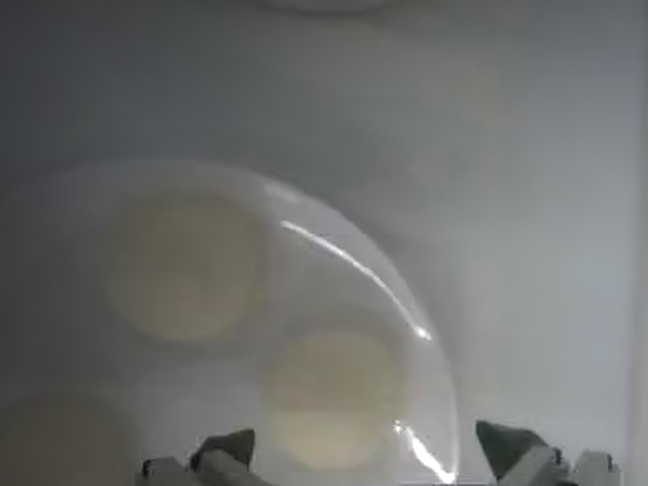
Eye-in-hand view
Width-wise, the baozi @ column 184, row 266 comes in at 8.4 cm.
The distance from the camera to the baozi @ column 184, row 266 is 30.1 cm.
